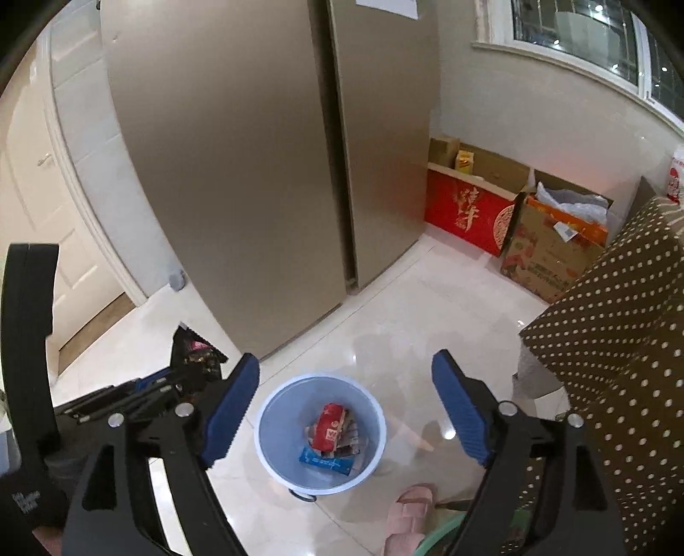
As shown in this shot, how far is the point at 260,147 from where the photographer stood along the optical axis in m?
0.445

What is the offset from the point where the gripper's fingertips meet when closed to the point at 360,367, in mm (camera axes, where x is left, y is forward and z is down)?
(-48, 636, 205)

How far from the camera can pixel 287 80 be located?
391 millimetres

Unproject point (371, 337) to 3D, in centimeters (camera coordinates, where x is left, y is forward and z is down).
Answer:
(-8.8, 83.3, 16.4)

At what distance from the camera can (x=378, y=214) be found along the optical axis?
0.816 m

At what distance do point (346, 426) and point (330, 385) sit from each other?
0.451ft

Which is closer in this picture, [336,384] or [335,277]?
[336,384]

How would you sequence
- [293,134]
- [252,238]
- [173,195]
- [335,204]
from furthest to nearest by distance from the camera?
[335,204] > [252,238] > [293,134] > [173,195]

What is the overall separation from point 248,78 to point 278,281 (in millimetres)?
487

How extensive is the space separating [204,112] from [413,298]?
0.844 m

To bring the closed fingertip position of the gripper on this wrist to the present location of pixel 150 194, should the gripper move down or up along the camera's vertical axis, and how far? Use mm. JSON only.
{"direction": "up", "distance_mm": 195}

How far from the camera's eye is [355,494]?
508mm

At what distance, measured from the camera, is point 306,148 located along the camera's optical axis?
1.693 ft

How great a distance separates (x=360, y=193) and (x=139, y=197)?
0.923m

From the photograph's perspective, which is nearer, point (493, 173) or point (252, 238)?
point (252, 238)

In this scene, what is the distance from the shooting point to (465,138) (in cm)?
101.7

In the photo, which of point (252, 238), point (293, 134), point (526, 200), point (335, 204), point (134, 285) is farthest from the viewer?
point (134, 285)

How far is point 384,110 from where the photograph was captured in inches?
23.81

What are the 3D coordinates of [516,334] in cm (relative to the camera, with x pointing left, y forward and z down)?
(-60.6, 77.1, 16.9)

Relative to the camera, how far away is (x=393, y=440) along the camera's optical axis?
0.603m

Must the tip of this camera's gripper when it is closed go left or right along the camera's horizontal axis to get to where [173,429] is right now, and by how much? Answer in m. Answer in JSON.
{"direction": "left", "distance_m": 0.058}

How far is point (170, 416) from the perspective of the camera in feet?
0.234

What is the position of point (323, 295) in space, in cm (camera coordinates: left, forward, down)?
(6.5, 82.9, 2.9)

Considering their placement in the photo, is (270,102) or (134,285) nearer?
(270,102)

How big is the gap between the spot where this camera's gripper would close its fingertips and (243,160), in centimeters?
45.7

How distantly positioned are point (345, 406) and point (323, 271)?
0.389m

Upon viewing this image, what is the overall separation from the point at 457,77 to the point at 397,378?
4.170ft
